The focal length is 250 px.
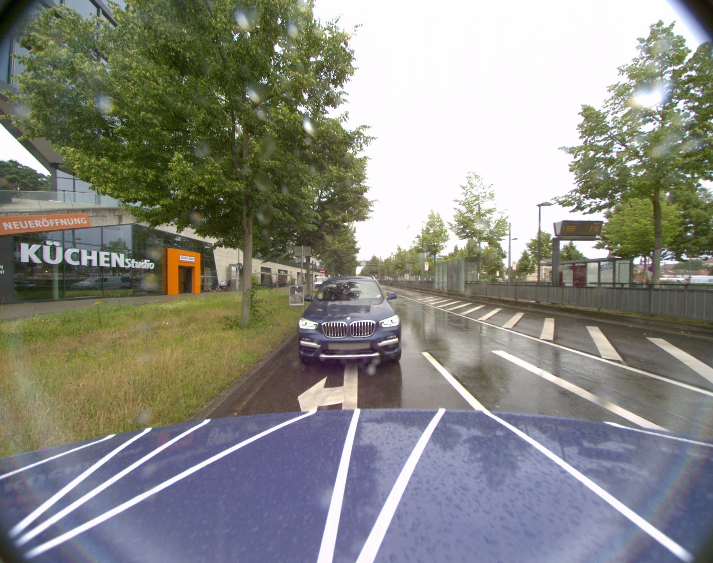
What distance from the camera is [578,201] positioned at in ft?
29.6

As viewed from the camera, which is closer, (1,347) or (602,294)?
(1,347)

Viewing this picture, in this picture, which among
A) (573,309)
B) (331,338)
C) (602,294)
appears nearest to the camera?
(331,338)

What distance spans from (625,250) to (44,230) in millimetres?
35502

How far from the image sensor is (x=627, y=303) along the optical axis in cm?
747

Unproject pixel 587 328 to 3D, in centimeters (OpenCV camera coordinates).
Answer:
(728, 140, 795)

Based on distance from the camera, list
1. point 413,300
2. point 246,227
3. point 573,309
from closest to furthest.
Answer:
1. point 246,227
2. point 573,309
3. point 413,300

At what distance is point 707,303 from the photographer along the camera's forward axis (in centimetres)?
578

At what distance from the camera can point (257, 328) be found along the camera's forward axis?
7034mm

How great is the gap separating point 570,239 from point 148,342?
1447cm

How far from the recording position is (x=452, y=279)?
2089 centimetres

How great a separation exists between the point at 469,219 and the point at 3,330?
64.8 ft

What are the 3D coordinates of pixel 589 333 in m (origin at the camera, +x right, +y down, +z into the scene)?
(6.85, 1.44, 7.39)

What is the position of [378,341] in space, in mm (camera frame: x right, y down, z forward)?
(321, 898, 3940)

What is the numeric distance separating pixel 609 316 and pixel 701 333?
2.23m

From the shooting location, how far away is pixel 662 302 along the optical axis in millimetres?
6631

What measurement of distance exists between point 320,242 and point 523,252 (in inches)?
1764

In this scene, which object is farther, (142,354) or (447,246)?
(447,246)

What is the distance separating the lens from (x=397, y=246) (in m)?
46.9

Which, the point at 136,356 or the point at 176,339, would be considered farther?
the point at 176,339

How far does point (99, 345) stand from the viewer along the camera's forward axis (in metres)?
5.43

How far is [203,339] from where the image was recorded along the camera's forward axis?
5.80 metres

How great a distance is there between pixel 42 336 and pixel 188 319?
123 inches
